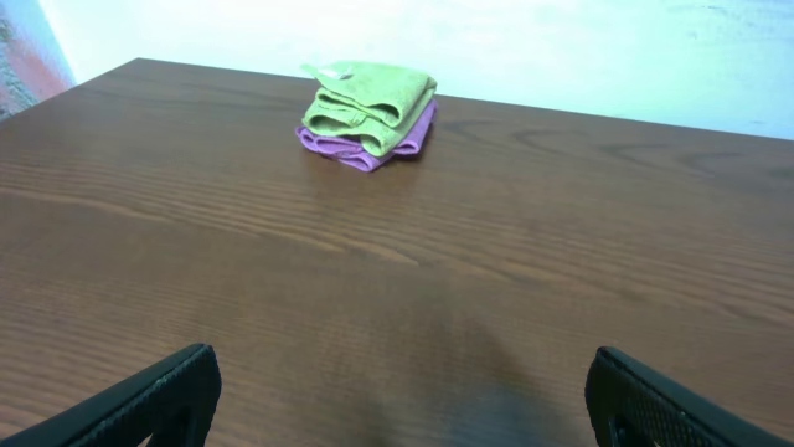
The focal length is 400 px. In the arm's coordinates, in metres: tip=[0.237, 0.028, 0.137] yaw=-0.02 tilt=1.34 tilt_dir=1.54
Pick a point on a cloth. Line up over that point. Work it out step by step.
Cloth: at (340, 148)
Spot straight below the gripper: below the picture
Offset right in the picture ≈ -0.057 m
Offset up in the picture ≈ 0.329 m
Picture right, in the arm's axes = (cos(yaw), sin(yaw)) = (cos(-0.02), sin(-0.02)) = (1.000, -0.020)
Picture up, in the arm's axes = (-sin(yaw), cos(yaw)) = (0.020, 1.000)
Move = offset right · picture right + offset up · picture up = -0.057 · (1.000, -0.020) + 0.329 · (0.020, 1.000) = (-0.050, 0.330) m
Goal = tip + move = (0.237, 0.028) + (-0.050, 0.330) = (0.187, 0.358) m
Distance to move = √((-0.050)² + 0.330²) = 0.334 m
Lined up before the move (within 0.02 m)? 0.334 ≥ 0.02, so no
